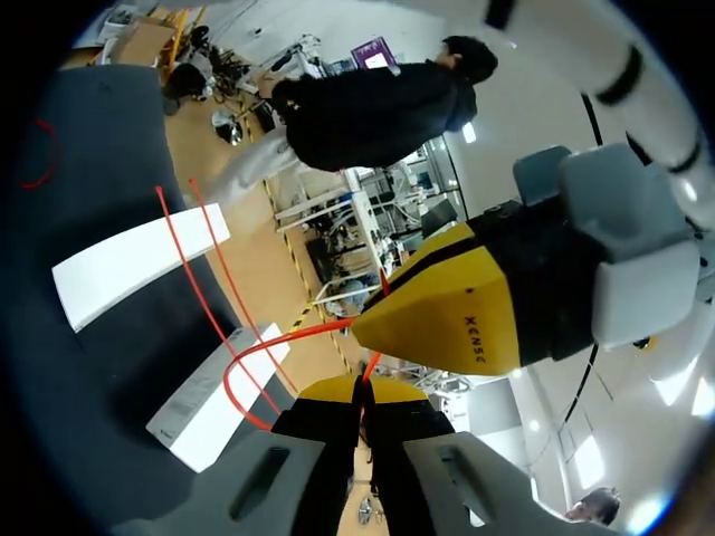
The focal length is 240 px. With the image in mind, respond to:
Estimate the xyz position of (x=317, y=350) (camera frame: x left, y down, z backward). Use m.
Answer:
(0.414, 0.697, -2.033)

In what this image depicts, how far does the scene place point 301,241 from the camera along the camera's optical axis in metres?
2.255

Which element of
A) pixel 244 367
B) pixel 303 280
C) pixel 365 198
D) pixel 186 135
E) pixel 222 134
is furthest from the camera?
pixel 303 280

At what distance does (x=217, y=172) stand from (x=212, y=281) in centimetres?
138.5

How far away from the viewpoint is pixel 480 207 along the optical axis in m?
4.569

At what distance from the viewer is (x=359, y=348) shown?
290.0 centimetres

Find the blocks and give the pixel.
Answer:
[140,262]

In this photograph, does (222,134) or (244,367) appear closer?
(244,367)

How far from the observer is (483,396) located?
475.0 cm

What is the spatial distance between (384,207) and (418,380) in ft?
7.195

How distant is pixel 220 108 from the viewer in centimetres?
132.7

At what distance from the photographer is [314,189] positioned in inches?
115.05

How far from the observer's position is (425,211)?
279.6cm

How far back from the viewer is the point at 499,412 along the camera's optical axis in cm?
404.2

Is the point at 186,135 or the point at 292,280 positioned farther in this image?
the point at 292,280

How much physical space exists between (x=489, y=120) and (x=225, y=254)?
3.654 m

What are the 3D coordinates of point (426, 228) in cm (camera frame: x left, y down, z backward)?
(-56.5, -40.5, -205.1)

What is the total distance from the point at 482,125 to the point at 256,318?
13.201 feet
